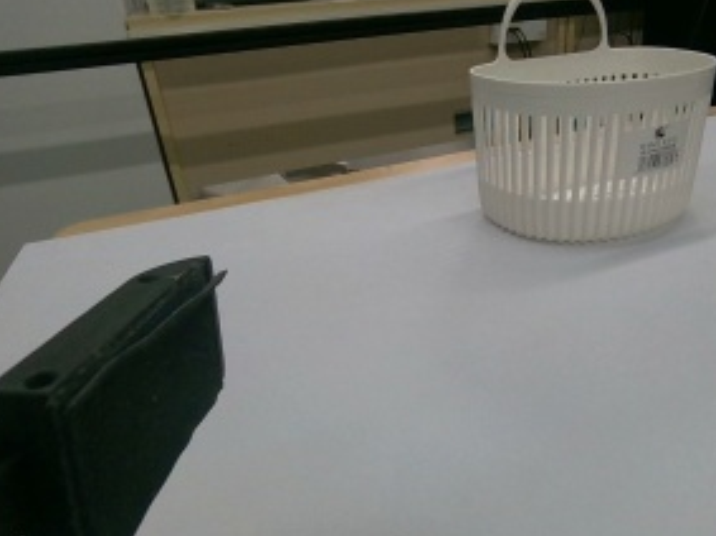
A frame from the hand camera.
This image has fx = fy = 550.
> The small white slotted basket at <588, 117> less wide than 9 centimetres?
no
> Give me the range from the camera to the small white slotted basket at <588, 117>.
30.5 centimetres
